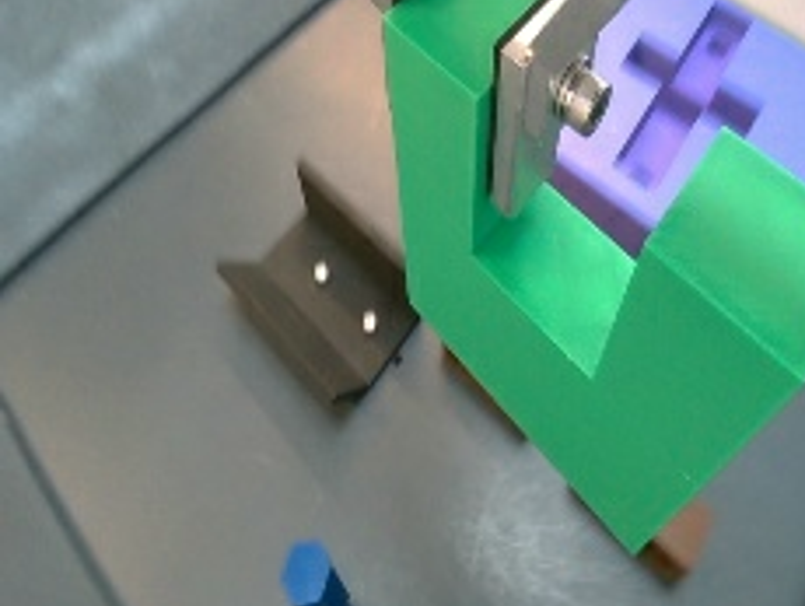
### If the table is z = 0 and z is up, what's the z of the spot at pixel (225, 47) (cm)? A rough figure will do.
2 cm

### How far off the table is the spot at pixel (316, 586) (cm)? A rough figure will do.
10 cm

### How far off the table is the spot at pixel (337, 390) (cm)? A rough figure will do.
3 cm

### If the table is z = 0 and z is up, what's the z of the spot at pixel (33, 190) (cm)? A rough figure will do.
2 cm

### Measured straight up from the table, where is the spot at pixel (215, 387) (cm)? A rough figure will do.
0 cm

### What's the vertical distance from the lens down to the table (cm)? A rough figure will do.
36 cm

